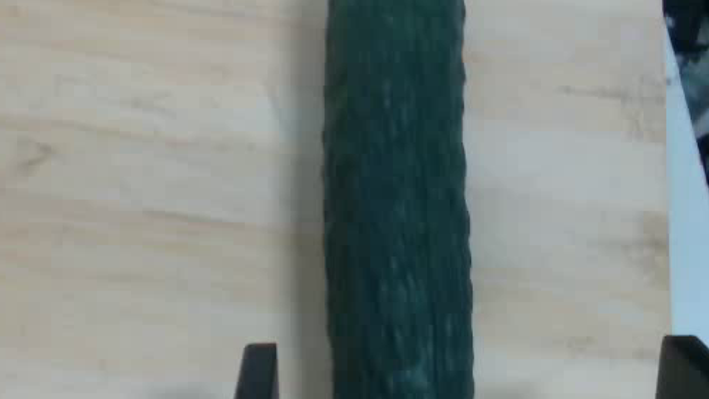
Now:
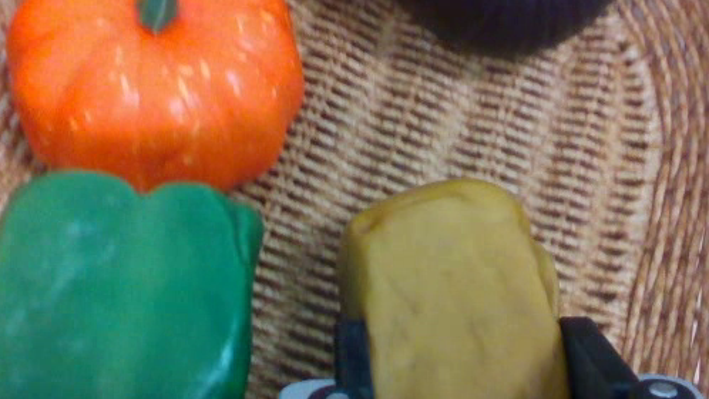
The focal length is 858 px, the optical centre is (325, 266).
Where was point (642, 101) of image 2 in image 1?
out of view
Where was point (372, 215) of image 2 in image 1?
out of view
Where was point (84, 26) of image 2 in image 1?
out of view
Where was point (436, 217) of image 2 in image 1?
out of view
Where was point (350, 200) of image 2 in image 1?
out of view
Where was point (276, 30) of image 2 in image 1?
out of view
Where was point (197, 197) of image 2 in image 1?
out of view
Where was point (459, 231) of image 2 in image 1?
out of view
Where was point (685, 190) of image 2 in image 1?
out of view
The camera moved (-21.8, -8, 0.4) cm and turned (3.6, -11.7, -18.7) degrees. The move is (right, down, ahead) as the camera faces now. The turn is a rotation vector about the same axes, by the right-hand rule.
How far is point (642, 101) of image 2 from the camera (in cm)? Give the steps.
Same point in image 1: out of view, so can't triangulate
Depth: about 29.4 cm
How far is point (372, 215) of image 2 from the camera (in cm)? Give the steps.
Same point in image 1: out of view, so can't triangulate
Depth: about 20.2 cm
